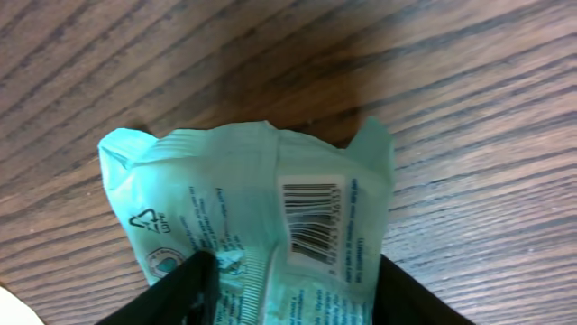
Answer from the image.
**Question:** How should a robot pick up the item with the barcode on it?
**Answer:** Gently, without squeezing hard

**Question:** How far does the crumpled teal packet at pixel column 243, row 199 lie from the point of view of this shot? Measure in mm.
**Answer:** 74 mm

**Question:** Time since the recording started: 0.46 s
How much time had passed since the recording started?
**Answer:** 0.46 seconds had passed since the recording started.

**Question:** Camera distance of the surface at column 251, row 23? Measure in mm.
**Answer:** 75 mm

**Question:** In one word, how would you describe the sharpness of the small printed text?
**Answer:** Blurry

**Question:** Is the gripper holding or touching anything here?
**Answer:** The dark fingers at the bottom appear to be on a teal packet.

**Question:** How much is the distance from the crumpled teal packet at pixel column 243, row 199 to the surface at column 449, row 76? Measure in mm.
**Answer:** 62 mm

